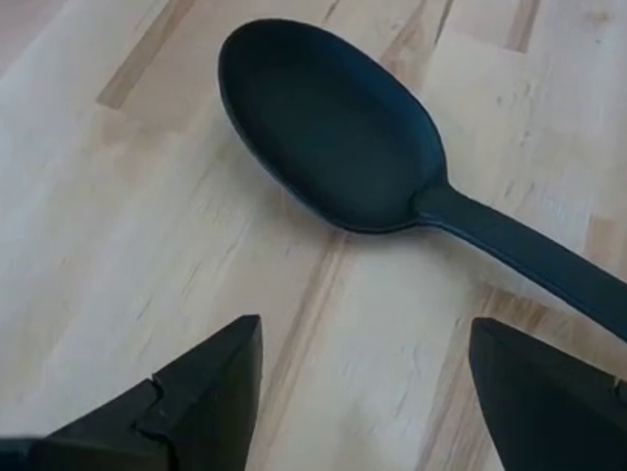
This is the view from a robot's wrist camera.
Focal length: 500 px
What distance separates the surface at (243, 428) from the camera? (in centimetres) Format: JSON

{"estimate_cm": 9}

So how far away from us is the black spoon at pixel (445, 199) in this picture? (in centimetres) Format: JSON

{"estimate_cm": 19}

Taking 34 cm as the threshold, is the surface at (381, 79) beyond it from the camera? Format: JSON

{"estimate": false}

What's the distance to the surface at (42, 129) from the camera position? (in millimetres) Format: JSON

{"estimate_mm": 214}

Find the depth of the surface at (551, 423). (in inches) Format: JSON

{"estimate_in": 3}

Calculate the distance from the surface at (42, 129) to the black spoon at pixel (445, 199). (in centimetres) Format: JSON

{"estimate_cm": 17}

